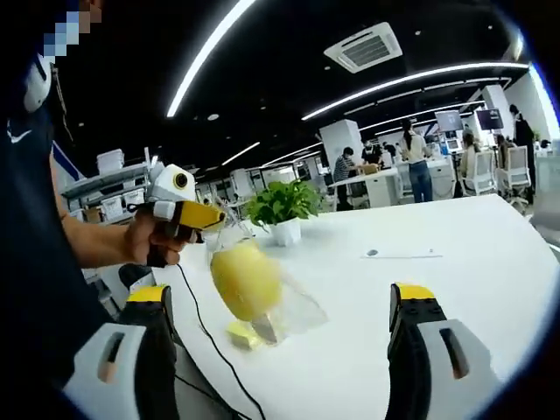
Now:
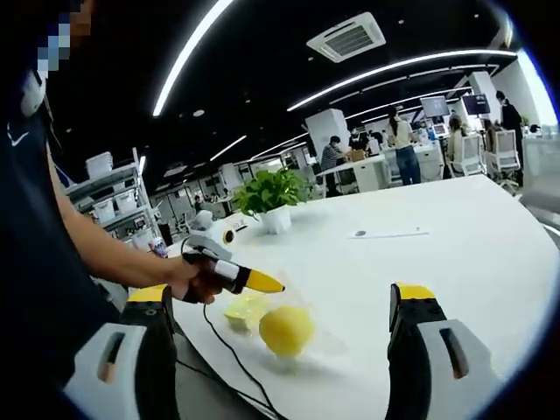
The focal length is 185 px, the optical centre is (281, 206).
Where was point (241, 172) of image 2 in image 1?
[252, 178]
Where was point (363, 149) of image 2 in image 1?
[376, 162]
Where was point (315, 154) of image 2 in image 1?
[327, 164]
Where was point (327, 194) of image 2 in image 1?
[338, 206]
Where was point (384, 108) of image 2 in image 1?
[399, 120]
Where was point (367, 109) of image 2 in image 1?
[381, 121]
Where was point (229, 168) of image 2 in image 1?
[241, 173]
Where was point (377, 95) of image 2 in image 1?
[392, 108]
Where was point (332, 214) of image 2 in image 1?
[342, 230]
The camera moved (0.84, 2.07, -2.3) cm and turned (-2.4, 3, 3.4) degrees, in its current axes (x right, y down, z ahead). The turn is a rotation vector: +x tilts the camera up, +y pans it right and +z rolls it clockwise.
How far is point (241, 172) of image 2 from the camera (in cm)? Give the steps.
In image 1: (252, 178)
Lens distortion: small
Corrected for the turn = (252, 178) rotated by (2.4, -3, -3.4) degrees = (240, 172)
Parallax in x = 240 - 241 = -1 px, too small to triangulate
Depth by eye ≈ 556.7 cm
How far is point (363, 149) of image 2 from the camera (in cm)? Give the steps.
In image 1: (376, 162)
Lens distortion: too large to triangulate
Depth by eye ≈ 387.7 cm
